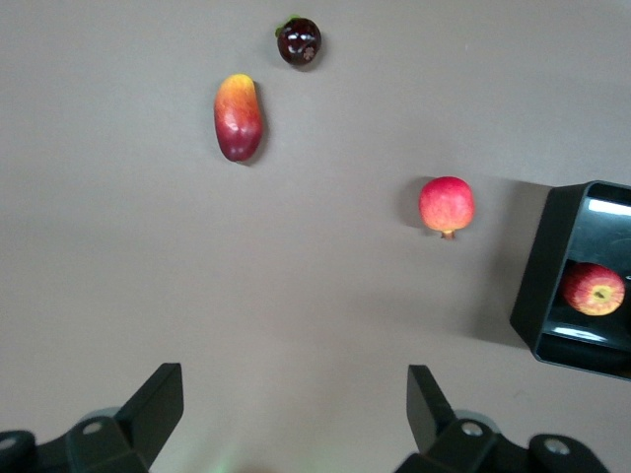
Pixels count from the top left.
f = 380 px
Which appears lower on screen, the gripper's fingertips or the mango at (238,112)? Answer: In the 2D image, the gripper's fingertips appear lower than the mango at (238,112).
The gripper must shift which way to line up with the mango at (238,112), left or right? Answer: I'm going with left.
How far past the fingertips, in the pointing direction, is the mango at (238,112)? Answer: Close to 38 centimetres.
